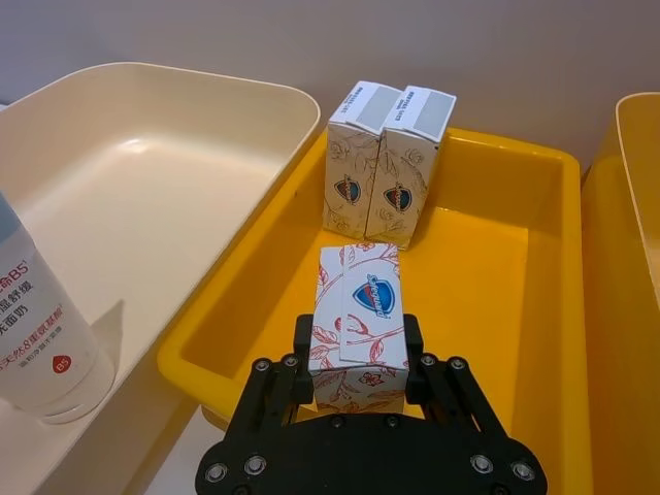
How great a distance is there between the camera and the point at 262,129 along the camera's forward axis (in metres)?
0.37

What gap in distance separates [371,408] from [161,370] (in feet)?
0.30

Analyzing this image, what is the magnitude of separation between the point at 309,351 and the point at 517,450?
74 mm

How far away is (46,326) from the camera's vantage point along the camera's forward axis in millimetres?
193

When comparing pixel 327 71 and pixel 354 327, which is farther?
pixel 327 71

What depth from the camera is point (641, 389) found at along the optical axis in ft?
0.45

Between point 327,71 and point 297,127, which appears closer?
point 327,71

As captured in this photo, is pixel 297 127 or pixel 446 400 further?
pixel 297 127

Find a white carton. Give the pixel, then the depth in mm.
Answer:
(358, 305), 155 mm

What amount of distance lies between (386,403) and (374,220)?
0.536 ft

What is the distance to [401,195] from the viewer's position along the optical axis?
0.894 ft

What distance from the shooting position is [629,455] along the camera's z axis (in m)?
0.14

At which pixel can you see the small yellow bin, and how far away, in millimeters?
(496,259), 307 millimeters

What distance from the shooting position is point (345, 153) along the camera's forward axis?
0.26 metres

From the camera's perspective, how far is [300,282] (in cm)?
29.4

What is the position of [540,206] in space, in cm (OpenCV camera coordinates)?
(15.8, -3.1, 30.5)

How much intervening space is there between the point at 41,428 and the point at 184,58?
0.30m

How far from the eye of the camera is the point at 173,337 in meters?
0.18

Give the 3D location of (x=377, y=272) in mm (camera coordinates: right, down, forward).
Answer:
(18, 10, 162)
